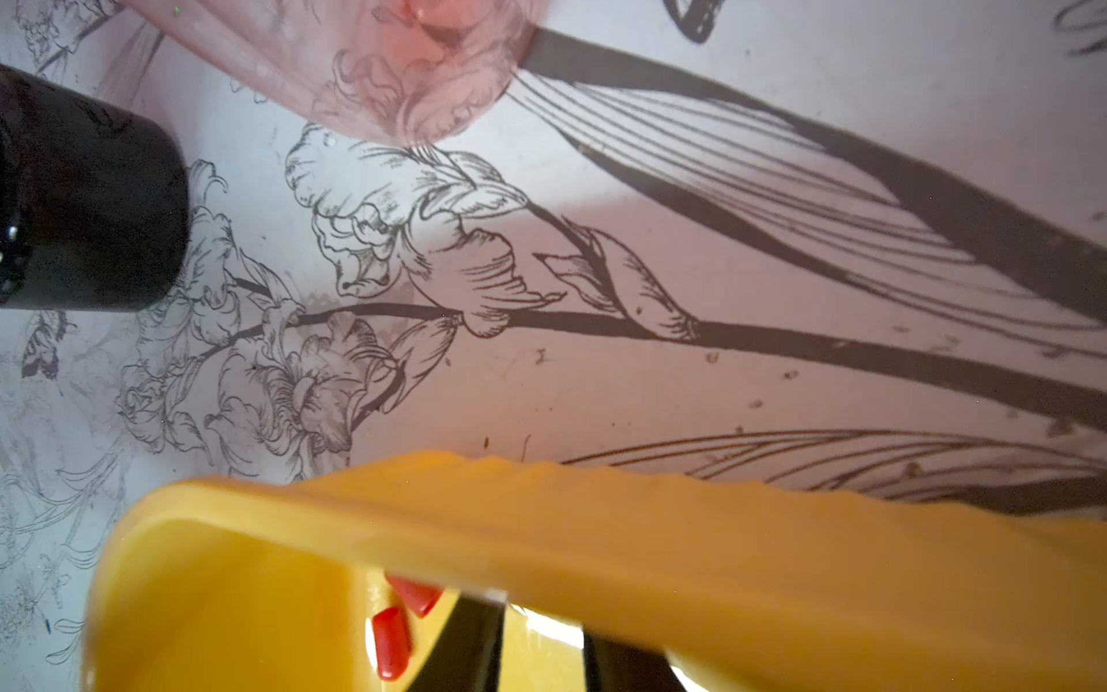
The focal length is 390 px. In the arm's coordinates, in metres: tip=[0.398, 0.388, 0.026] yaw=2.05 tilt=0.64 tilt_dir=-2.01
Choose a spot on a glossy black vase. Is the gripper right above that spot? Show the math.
Glossy black vase: pixel (94, 179)
Where the gripper would land: (567, 535)
Error right in the image: about -0.191 m
Error up in the image: about 0.113 m
Image right, in the arm's axes = (cos(yaw), sin(yaw)) = (cos(2.05), sin(2.05)) = (-0.461, 0.887)
Image up, in the arm's axes = (-sin(yaw), cos(yaw)) = (-0.887, -0.461)
Move = error right * image right + error up * image up = -0.191 * (-0.461, 0.887) + 0.113 * (-0.887, -0.461) = (-0.012, -0.222) m
New position = tip + move = (0.398, 0.388) + (-0.012, -0.222) = (0.386, 0.166) m
Length of the move = sqrt((-0.012)^2 + (-0.222)^2) = 0.222 m
Lined up (within 0.02 m)? 0.222 >= 0.02, so no
